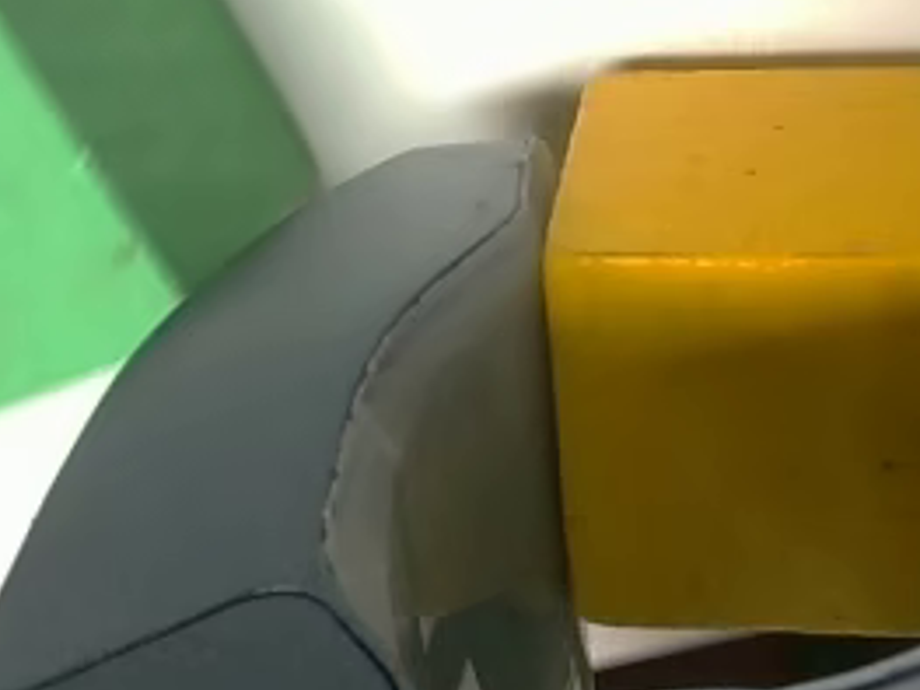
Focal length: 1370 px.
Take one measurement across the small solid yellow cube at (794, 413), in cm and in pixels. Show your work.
Real size ≈ 5.3 cm
Edges: (794, 68), (794, 628)
Size in the image = 628 − 68 = 560 px
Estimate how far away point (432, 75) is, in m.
0.155
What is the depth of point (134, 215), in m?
0.124
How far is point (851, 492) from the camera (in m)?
0.115
